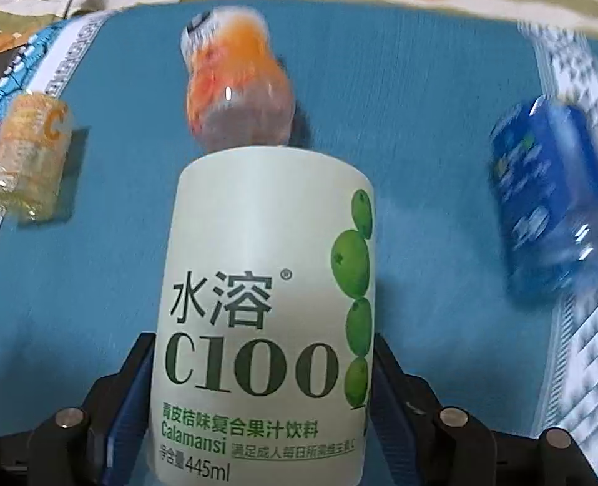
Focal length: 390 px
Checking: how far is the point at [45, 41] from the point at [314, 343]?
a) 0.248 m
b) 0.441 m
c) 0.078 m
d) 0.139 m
b) 0.441 m
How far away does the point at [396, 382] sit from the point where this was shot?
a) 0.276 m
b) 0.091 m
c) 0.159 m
b) 0.091 m
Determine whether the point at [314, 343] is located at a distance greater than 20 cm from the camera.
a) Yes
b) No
b) No
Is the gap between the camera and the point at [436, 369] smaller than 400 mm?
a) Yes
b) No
a) Yes
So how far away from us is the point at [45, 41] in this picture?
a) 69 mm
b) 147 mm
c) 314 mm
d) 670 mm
c) 314 mm
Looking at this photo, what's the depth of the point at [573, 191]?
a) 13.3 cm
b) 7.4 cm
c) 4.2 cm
a) 13.3 cm
